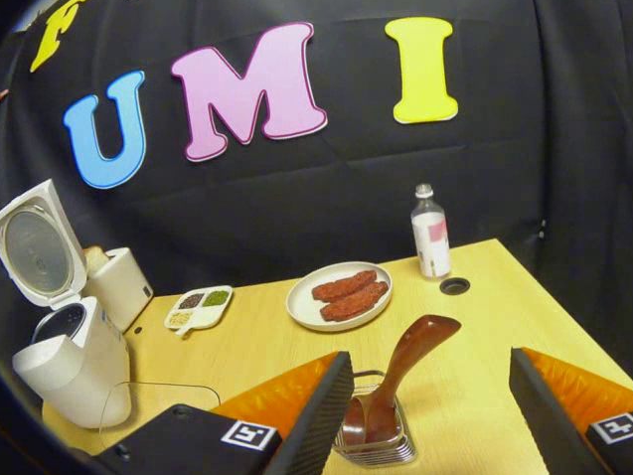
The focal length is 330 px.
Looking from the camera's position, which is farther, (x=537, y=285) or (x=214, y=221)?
(x=214, y=221)

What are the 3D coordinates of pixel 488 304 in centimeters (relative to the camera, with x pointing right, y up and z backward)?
(25.4, -12.3, -42.4)

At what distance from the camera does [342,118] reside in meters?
0.67

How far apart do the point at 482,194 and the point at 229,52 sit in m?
0.76

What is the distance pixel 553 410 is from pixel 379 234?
2.333 feet

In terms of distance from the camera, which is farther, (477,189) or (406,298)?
(477,189)

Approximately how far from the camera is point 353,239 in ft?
2.55

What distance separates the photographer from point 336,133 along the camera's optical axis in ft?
2.24

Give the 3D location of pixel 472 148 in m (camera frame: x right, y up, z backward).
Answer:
(0.371, 0.250, -0.679)

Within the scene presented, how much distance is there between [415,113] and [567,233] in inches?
21.58

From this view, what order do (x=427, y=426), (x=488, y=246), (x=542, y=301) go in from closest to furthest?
(x=427, y=426) < (x=542, y=301) < (x=488, y=246)

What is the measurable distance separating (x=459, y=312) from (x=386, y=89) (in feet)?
1.83

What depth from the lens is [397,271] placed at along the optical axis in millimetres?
602

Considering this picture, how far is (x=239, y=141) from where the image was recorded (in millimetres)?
698

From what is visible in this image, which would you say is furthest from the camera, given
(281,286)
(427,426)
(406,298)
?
(281,286)

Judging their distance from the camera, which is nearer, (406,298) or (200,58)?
(406,298)

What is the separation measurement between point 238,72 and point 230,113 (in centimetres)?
11.2

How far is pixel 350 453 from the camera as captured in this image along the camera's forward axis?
208mm

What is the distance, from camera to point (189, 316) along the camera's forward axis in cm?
63.4

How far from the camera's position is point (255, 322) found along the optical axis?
579 millimetres

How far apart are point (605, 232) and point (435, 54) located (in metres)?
0.66

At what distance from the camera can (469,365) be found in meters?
0.33

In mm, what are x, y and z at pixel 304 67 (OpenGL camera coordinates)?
(-58, 425, -627)
